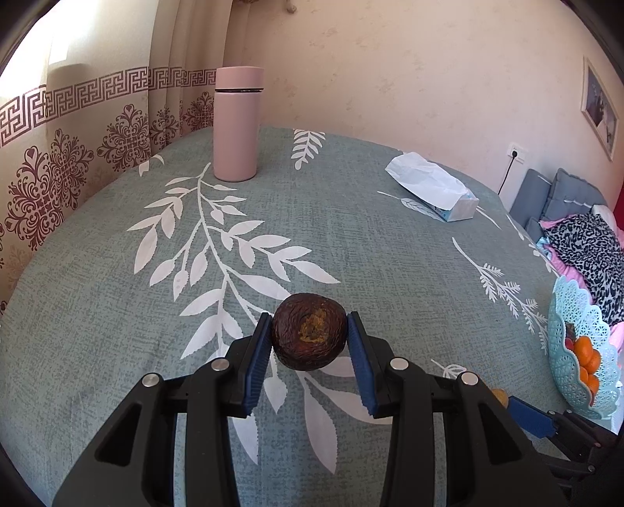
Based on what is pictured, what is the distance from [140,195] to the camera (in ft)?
0.779

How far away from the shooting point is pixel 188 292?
0.167m

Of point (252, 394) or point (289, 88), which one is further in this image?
point (289, 88)

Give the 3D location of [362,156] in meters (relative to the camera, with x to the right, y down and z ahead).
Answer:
(0.103, -0.195, 0.427)

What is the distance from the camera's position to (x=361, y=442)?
0.108 metres

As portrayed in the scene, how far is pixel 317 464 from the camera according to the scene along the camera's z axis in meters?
0.095

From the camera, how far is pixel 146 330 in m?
0.135

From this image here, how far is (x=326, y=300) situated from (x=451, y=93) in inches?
48.71

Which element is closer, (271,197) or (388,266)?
(388,266)

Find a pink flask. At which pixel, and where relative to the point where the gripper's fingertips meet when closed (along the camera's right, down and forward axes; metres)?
(236, 124), offset (-0.092, -0.203, 0.130)

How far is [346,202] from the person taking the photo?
0.300 meters

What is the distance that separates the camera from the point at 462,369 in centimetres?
15.0

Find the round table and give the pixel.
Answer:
(97, 312)

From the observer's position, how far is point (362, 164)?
410 millimetres

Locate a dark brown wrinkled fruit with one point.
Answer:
[309,332]

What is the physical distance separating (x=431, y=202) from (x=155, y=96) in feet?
1.772

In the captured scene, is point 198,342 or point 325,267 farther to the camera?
point 325,267

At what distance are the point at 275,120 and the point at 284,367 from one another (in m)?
1.033

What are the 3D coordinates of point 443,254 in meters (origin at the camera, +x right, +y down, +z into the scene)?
(0.162, -0.003, 0.259)

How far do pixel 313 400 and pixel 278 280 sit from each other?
0.325ft
